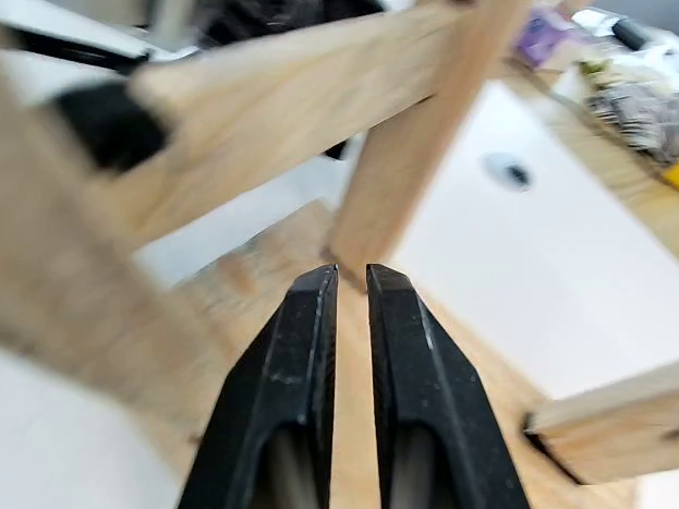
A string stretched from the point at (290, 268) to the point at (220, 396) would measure 14.3cm.
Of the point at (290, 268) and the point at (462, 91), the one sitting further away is the point at (290, 268).
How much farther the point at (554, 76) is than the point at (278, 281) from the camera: 42.6cm.
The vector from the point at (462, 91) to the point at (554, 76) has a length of 65.8cm.
